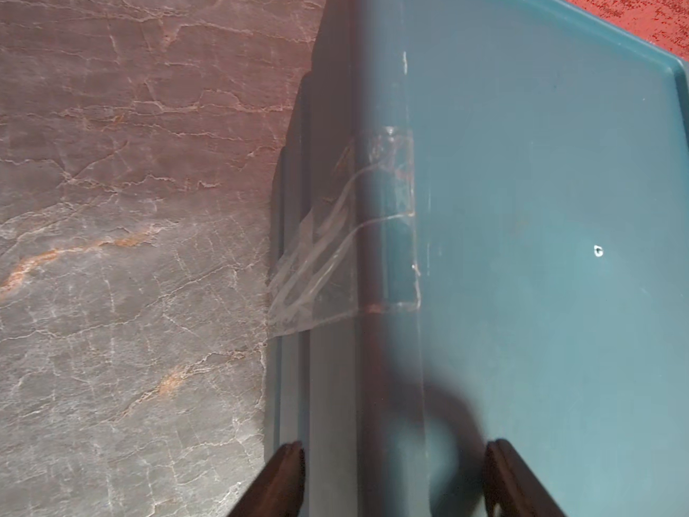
The spot at pixel [583, 225] sits 12 cm from the camera.
Between the spot at pixel [573, 102] and the spot at pixel [76, 245], the nearer to the camera turns out to be the spot at pixel [573, 102].
From the camera's viewpoint, the farther of the spot at pixel [678, 291] and the spot at pixel [480, 469] is the spot at pixel [678, 291].
The actual distance between the spot at pixel [573, 102] and the spot at pixel [678, 291] is close to 9 cm.
The spot at pixel [469, 57] is at a depth of 12 cm.
From the lens, the spot at pixel [52, 102] is about 29 cm away.
